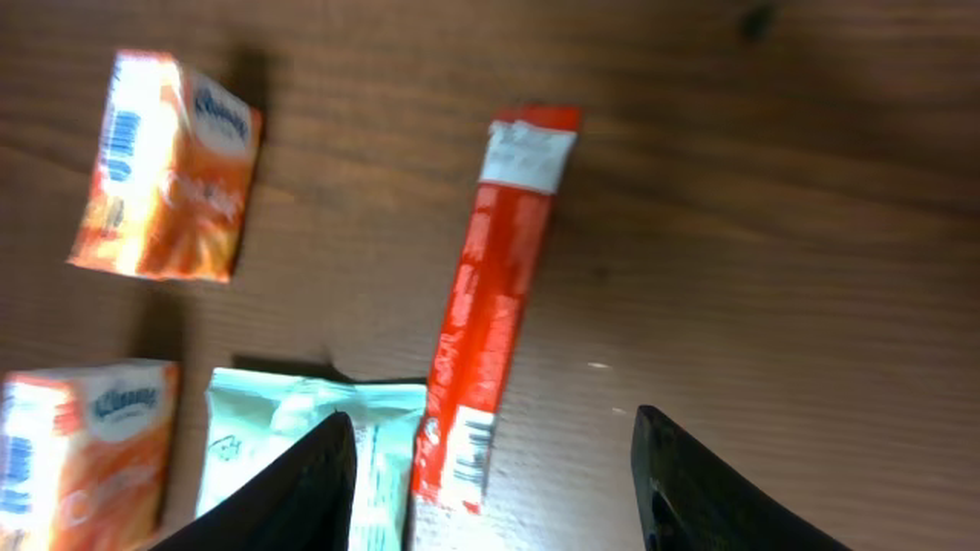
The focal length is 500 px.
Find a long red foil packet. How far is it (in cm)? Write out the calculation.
Location: (532, 130)
Endpoints: (437, 502), (539, 107)
Size in pixels = √((539 − 437)² + (502 − 107)²) = 408 px
Physical size ≈ 15.7 cm
Depth = focal length × physical size / size in pixels = 500 × 15.7 / 408 = 19.2 cm
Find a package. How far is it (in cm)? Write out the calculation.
Location: (178, 146)
Endpoints: (147, 277), (195, 73)
Size in pixels = √((195 − 147)² + (277 − 73)²) = 210 px
Physical size ≈ 7.2 cm
Depth = focal length × physical size / size in pixels = 500 × 7.2 / 210 = 17.1 cm
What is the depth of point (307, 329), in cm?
20.4
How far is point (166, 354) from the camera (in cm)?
21.2
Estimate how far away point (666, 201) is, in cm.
18.8
